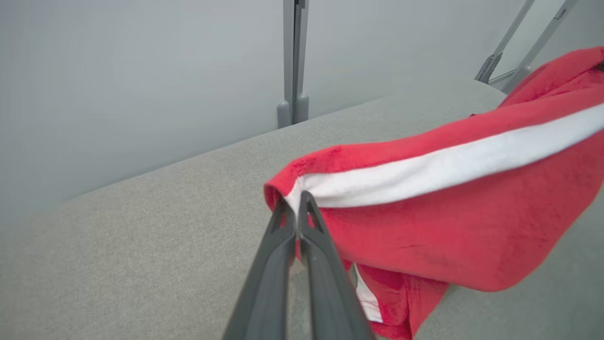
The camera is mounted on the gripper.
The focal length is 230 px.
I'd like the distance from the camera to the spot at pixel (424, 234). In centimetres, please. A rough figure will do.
17 centimetres
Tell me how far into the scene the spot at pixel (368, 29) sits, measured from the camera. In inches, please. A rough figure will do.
24 inches
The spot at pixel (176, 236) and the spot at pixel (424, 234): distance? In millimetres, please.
269 millimetres
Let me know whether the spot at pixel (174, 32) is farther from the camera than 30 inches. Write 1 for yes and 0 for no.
0
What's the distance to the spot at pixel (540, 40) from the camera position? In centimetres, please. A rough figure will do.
83 centimetres
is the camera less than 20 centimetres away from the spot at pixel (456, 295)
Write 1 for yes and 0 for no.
0
